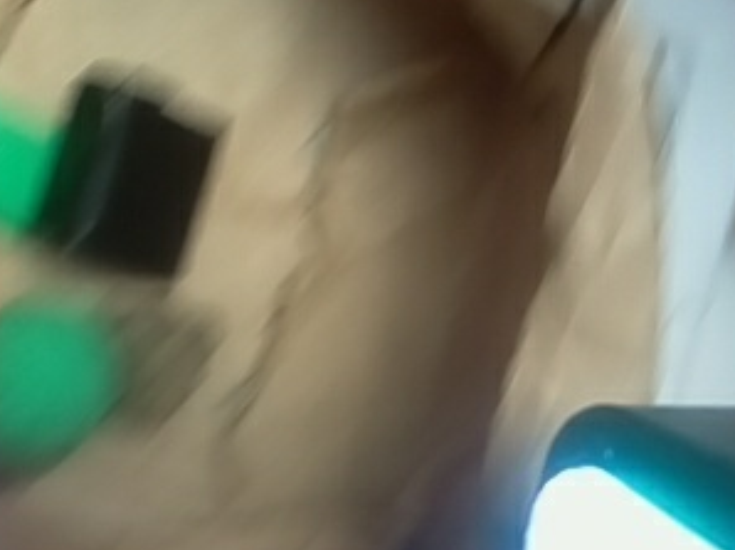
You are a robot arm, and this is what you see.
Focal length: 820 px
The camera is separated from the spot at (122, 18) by 22.1cm.
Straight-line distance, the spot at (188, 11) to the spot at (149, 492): 14.3cm.
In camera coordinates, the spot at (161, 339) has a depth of 21.5cm.
